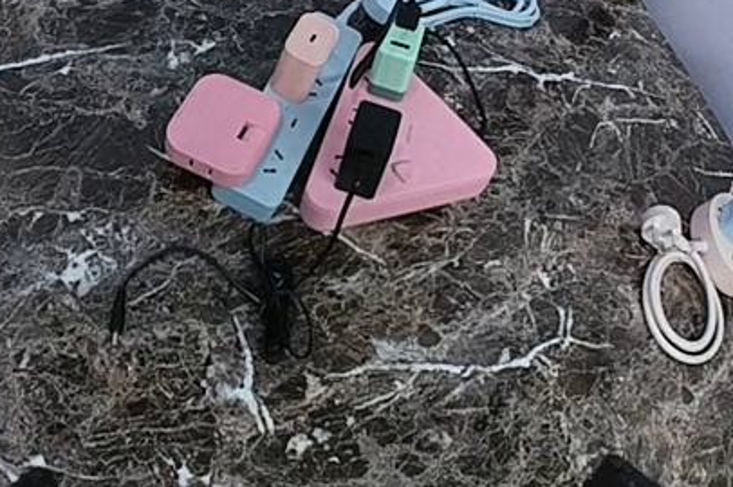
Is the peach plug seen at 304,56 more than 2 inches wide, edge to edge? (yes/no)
no
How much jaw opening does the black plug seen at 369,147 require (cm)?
Roughly 2.5 centimeters.
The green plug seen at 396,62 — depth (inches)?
Maybe 15.4 inches.
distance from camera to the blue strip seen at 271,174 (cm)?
The camera is 37.9 centimeters from the blue strip seen at 271,174.
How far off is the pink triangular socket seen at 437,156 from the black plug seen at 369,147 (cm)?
It's about 8.1 centimeters.
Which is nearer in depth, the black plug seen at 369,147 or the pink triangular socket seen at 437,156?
Should be the black plug.
